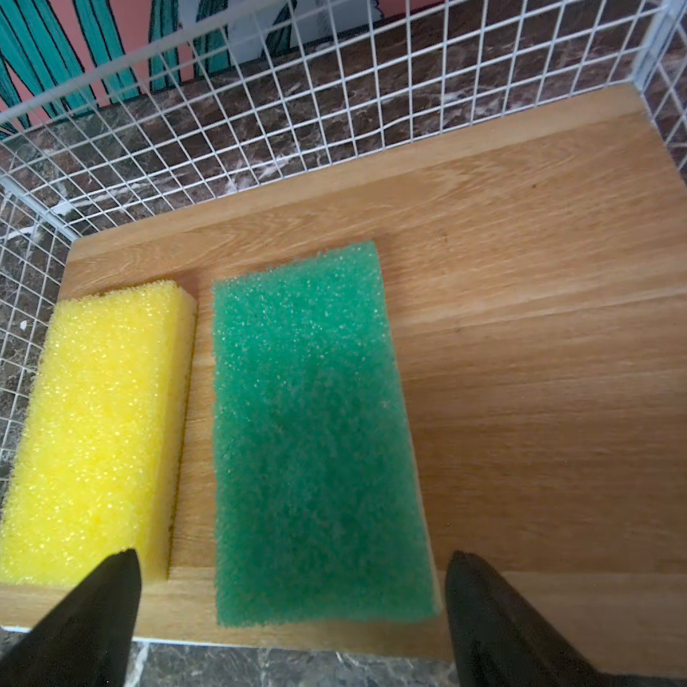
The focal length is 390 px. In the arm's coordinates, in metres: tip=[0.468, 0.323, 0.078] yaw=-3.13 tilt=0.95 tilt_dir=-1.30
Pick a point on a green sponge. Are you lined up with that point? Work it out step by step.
Green sponge: pixel (322, 528)
Going straight down, the gripper lands at: (314, 570)
Gap right in the picture ≈ 0.003 m
Gap up in the picture ≈ 0.011 m
Picture right, in the arm's axes = (cos(yaw), sin(yaw)) = (cos(-3.13), sin(-3.13)) = (-1.000, -0.012)
Picture up, in the arm's axes = (-sin(yaw), cos(yaw)) = (0.012, -1.000)
Move = gap right × picture right + gap up × picture up = 0.003 × (-1.000, -0.012) + 0.011 × (0.012, -1.000) = (-0.003, -0.011) m
New position = tip + move = (0.468, 0.323) + (-0.003, -0.011) = (0.465, 0.312) m
Length of the move = √((-0.003)² + (-0.011)²) = 0.011 m
Lined up (within 0.02 m)? 0.011 < 0.02, so yes
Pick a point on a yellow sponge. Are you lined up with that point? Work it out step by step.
Yellow sponge: pixel (89, 504)
Going straight down, the gripper lands at: (314, 570)
Gap right in the picture ≈ -0.089 m
Gap up in the picture ≈ 0.020 m
Picture right, in the arm's axes = (cos(yaw), sin(yaw)) = (cos(-3.13), sin(-3.13)) = (-1.000, -0.012)
Picture up, in the arm's axes = (-sin(yaw), cos(yaw)) = (0.012, -1.000)
Move = gap right × picture right + gap up × picture up = -0.089 × (-1.000, -0.012) + 0.020 × (0.012, -1.000) = (0.089, -0.019) m
New position = tip + move = (0.468, 0.323) + (0.089, -0.019) = (0.557, 0.304) m
Length of the move = √(0.089² + (-0.019)²) = 0.091 m
Lined up (within 0.02 m)? 0.091 ≥ 0.02, so no
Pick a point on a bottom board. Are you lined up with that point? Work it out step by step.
Bottom board: pixel (620, 461)
Going straight down, the gripper lands at: (314, 570)
Gap right in the picture ≈ 0.091 m
Gap up in the picture ≈ 0.027 m
Picture right, in the arm's axes = (cos(yaw), sin(yaw)) = (cos(-3.13), sin(-3.13)) = (-1.000, -0.012)
Picture up, in the arm's axes = (-sin(yaw), cos(yaw)) = (0.012, -1.000)
Move = gap right × picture right + gap up × picture up = 0.091 × (-1.000, -0.012) + 0.027 × (0.012, -1.000) = (-0.091, -0.028) m
New position = tip + move = (0.468, 0.323) + (-0.091, -0.028) = (0.377, 0.295) m
Length of the move = √((-0.091)² + (-0.028)²) = 0.095 m
Lined up (within 0.02 m)? 0.095 ≥ 0.02, so no
